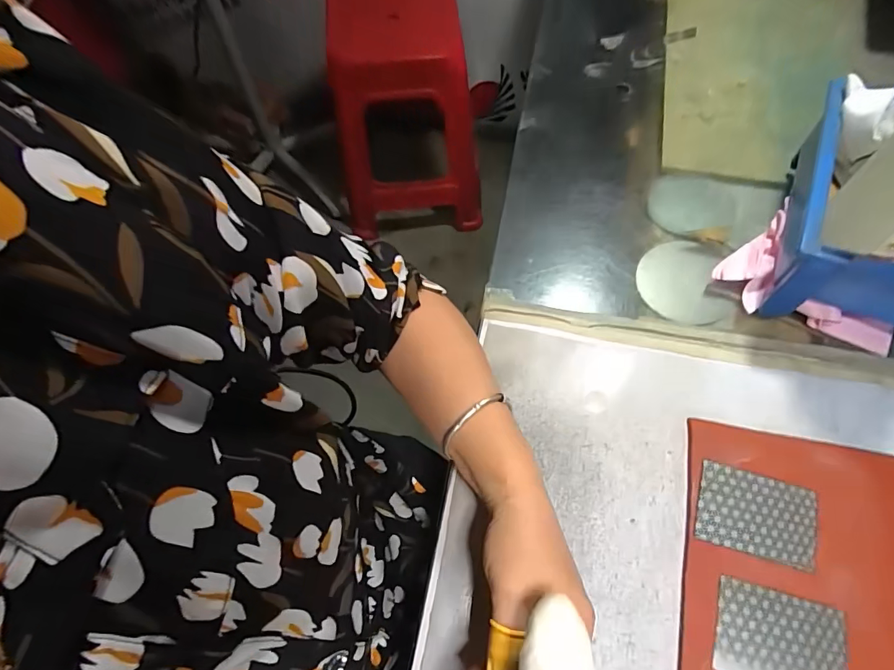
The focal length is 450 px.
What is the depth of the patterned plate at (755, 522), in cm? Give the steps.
Edge pixels: (696, 497), (817, 533)
Actual size: about 9.5 cm
Apparent size = sqrt((817 - 696)^2 + (533 - 497)^2) = 126 px
Distance from the camera = focal length * actual size / apparent size = 450 * 9.5 / 126 = 33.9 cm
